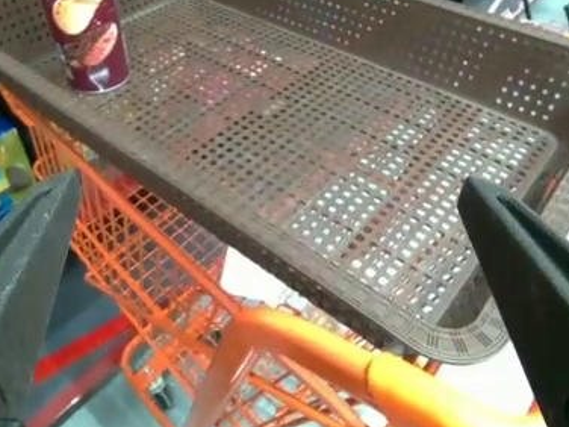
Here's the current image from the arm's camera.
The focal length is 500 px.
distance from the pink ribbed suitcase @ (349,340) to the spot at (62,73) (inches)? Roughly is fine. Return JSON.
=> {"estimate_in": null}
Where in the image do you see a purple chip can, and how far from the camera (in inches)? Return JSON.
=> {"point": [79, 8], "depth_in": 17}
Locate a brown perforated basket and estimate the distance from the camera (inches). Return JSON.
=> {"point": [362, 158], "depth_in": 18}
